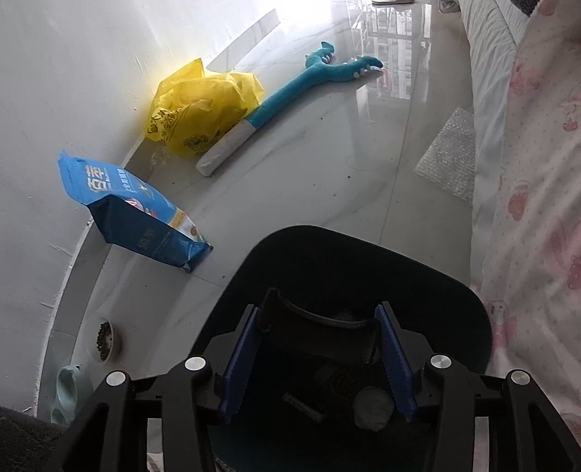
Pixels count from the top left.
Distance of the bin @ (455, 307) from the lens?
19.0 centimetres
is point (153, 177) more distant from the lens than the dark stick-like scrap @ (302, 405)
yes
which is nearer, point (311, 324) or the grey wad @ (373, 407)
point (311, 324)
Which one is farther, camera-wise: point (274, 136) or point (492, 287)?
point (274, 136)
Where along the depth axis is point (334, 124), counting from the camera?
68.0 centimetres
